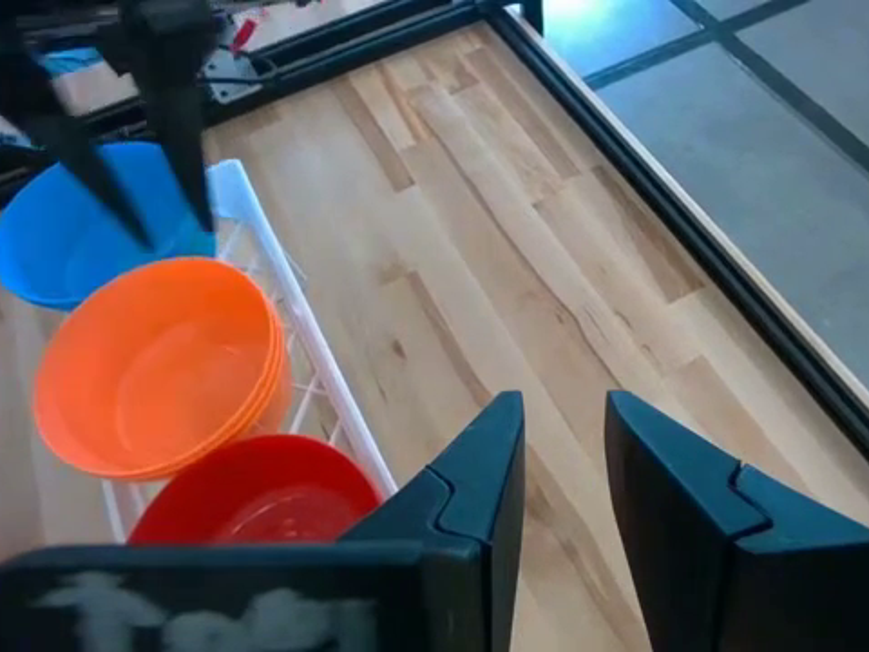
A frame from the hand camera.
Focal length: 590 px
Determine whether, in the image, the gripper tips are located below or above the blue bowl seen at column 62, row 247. In the image, the gripper tips are below the blue bowl seen at column 62, row 247.
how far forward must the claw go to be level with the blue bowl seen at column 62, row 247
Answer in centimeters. Roughly 27.0 centimeters.
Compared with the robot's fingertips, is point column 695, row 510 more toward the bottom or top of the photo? Point column 695, row 510 is closer to the bottom edge than the robot's fingertips.
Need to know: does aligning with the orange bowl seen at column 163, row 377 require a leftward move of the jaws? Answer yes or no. yes
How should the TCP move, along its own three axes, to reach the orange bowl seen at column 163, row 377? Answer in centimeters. Move the gripper 21.6 centimeters to the left, 9.2 centimeters down and 20.8 centimeters forward.
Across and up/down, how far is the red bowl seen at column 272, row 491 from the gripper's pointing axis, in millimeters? To center the red bowl seen at column 272, row 491 on the tool axis, the gripper moves 136 millimeters to the left and 129 millimeters down.
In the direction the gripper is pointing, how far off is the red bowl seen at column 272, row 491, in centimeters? Around 15.2 centimeters forward.
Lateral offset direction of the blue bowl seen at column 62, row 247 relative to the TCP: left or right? Going by the photo, left.
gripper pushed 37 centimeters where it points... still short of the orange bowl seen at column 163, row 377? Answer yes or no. no
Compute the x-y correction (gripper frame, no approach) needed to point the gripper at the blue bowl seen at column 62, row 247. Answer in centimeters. To line the gripper up with the blue bowl seen at column 62, row 247 in its own frame, it should move 30.4 centimeters to the left and 3.0 centimeters down.
